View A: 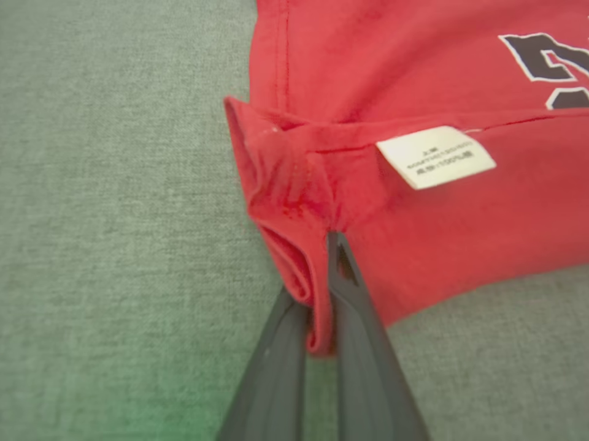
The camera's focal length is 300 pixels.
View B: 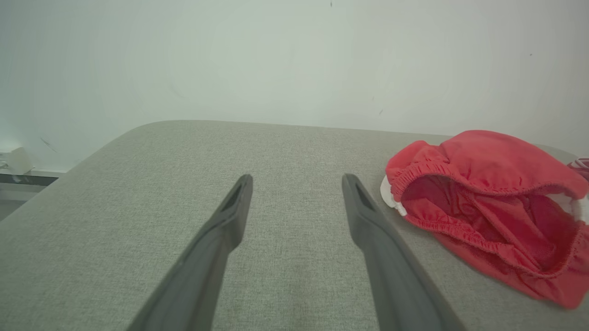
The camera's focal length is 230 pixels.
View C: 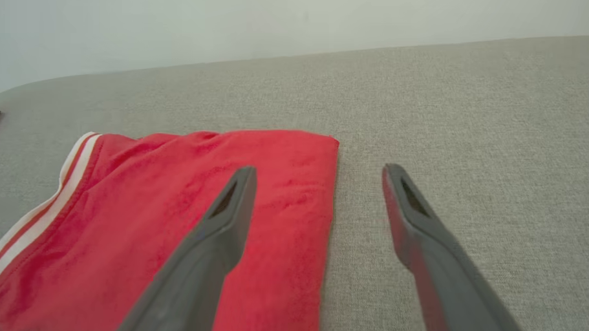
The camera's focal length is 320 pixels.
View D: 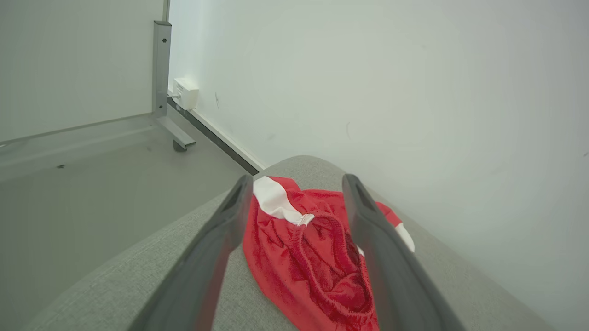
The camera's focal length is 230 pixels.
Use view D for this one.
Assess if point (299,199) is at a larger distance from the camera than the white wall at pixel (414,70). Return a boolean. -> false
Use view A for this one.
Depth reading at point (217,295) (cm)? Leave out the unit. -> 9.3
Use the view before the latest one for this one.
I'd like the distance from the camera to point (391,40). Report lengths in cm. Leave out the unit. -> 55.5
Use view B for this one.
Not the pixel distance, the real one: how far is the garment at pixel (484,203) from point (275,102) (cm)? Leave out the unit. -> 53.3
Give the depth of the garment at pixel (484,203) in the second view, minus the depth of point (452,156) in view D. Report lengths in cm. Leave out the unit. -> -27.2
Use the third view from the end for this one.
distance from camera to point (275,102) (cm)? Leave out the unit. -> 63.0
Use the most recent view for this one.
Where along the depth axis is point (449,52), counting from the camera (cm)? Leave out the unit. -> 43.3
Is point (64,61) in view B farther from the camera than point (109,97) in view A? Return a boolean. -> true
